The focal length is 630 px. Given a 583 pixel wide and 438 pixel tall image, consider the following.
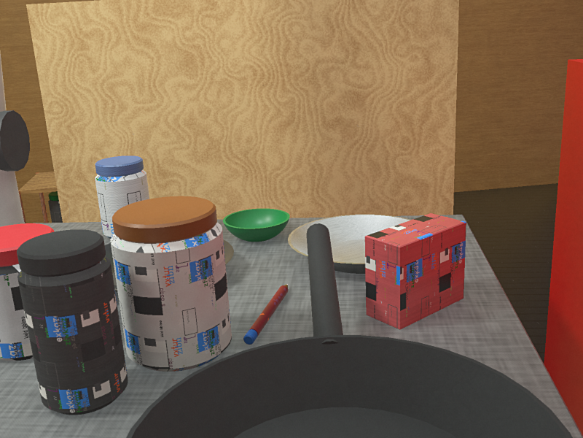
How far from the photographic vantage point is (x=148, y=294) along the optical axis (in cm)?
47.5

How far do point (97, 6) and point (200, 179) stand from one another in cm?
30.4

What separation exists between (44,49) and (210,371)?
0.753 metres

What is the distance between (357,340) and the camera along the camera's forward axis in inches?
17.52

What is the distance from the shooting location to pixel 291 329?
21.96 inches

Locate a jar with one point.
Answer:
(72, 320)

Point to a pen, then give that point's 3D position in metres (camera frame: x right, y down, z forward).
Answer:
(265, 315), at (-0.023, 0.087, 0.567)

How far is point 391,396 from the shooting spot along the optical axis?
0.430 metres

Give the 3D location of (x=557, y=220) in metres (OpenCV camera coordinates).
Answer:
(0.352, 0.002, 0.837)

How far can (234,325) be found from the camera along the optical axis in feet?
1.870

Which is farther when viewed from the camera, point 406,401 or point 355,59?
point 355,59

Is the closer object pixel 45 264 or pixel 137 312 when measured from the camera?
pixel 45 264

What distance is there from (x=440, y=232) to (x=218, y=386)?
24.6 centimetres

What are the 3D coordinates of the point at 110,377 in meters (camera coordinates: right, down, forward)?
(-0.129, 0.112, 0.451)

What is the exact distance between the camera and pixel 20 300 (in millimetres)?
510

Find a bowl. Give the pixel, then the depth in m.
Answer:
[256, 221], 0.827 m

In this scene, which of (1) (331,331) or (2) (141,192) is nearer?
(1) (331,331)

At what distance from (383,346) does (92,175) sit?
2.417ft

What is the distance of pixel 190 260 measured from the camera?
473 mm

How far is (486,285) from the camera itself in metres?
0.625
